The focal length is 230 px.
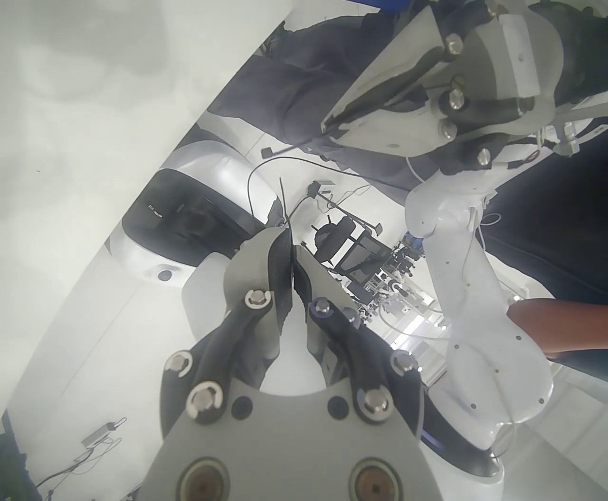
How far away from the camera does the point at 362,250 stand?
221.6 cm

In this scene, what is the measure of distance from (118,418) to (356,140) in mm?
2828

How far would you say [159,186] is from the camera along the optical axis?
750 mm

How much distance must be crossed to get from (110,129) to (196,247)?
0.745 meters

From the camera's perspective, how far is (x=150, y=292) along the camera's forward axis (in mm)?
1291

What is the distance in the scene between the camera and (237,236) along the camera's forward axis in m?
0.942

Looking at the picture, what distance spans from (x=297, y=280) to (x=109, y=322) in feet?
5.131

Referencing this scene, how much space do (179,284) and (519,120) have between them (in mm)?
1063

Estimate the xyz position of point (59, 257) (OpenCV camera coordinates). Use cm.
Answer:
(-29.5, 0.9, 26.6)

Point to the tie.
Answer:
(249, 190)

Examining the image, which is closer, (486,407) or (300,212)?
(486,407)

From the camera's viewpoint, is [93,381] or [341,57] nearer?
[341,57]

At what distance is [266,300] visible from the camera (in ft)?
0.284

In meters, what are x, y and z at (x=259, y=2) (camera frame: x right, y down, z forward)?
(-0.041, -0.281, 0.237)

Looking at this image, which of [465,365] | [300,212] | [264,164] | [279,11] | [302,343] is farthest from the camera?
[300,212]

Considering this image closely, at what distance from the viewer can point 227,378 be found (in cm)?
6.6

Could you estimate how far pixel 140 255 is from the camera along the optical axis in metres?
0.756

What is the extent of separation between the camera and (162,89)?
23.4 centimetres
